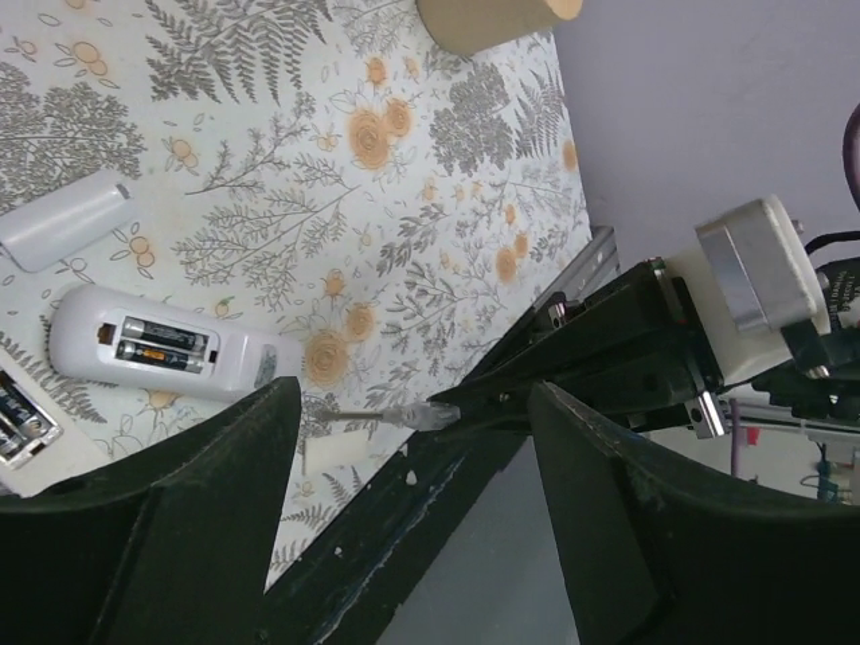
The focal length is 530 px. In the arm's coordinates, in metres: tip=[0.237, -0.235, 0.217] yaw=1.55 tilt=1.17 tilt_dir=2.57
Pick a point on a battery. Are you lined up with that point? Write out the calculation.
Battery: pixel (163, 335)
Where the gripper would land if lowered vertically: (137, 367)
Gap right in the image ≈ 0.012 m
Gap up in the image ≈ 0.016 m
Image right, in the arm's axes = (cos(yaw), sin(yaw)) = (cos(1.55), sin(1.55)) = (0.021, 1.000)
Image up, in the arm's axes = (-sin(yaw), cos(yaw)) = (-1.000, 0.021)
Move = gap right × image right + gap up × image up = 0.012 × (0.021, 1.000) + 0.016 × (-1.000, 0.021) = (-0.016, 0.012) m
Target = tip + move = (0.237, -0.235) + (-0.016, 0.012) = (0.221, -0.223) m
Distance to move = √((-0.016)² + 0.012²) = 0.02000 m
Lined up (within 0.02 m)? 0.02000 ≥ 0.02, so no
